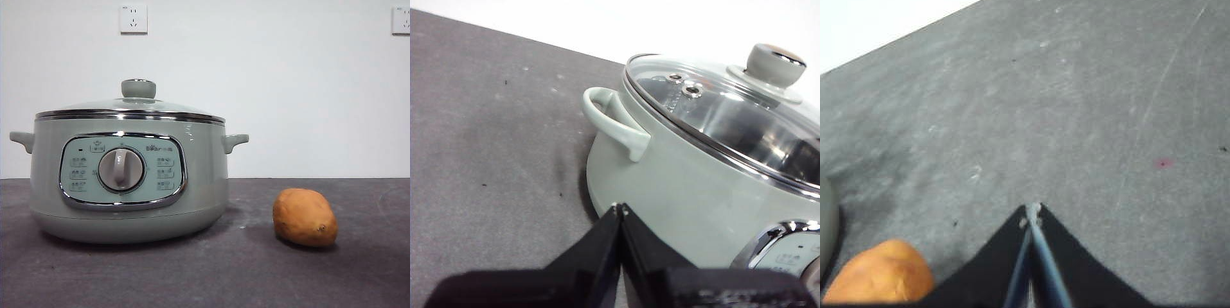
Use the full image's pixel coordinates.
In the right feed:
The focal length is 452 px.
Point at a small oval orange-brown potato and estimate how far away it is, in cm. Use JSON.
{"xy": [881, 276], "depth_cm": 22.6}
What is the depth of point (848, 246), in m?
0.385
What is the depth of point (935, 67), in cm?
61.8
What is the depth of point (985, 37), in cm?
61.9
